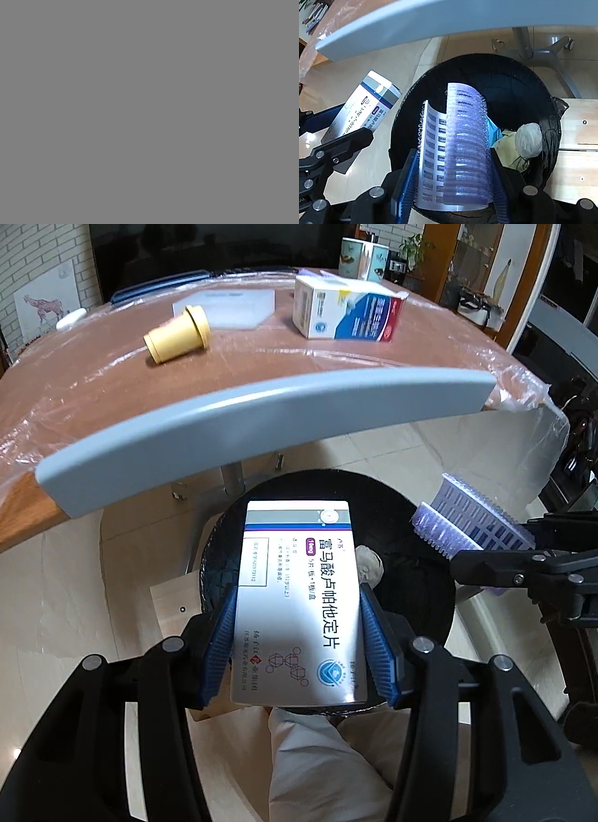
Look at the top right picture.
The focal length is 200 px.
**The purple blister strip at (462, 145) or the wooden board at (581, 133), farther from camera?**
the wooden board

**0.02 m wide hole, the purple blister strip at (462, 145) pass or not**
nope

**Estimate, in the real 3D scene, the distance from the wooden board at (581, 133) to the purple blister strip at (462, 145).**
approximately 0.383 m

